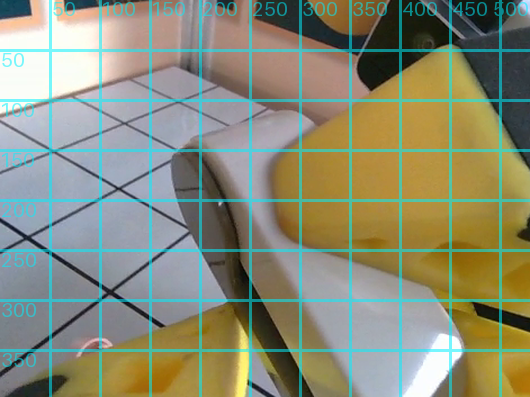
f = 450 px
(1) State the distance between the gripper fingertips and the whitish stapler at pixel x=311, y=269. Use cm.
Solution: 3 centimeters.
